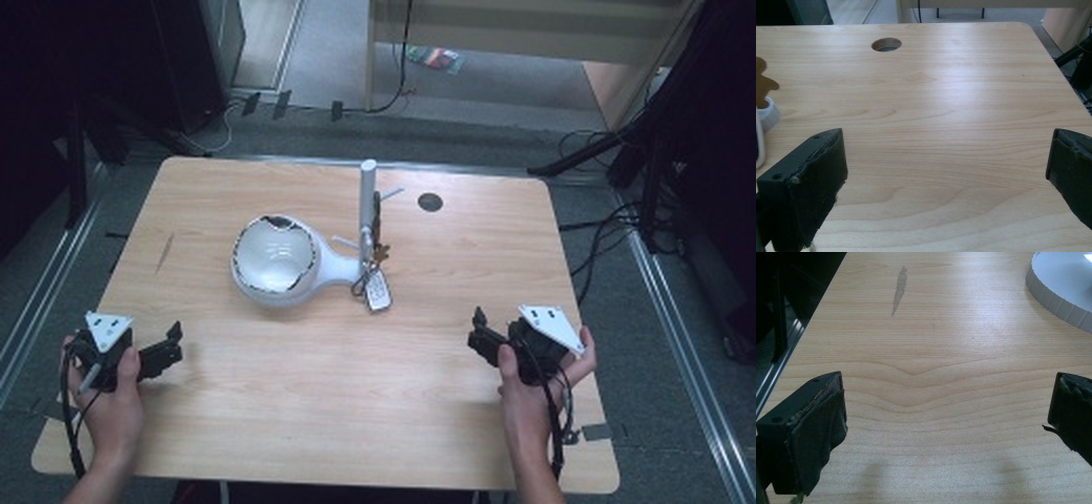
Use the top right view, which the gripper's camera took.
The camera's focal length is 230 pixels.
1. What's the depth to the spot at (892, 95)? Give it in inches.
11.1 inches
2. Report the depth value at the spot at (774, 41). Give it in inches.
15.7 inches
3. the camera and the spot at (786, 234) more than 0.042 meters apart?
Yes
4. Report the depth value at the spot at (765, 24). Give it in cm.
120.0 centimeters
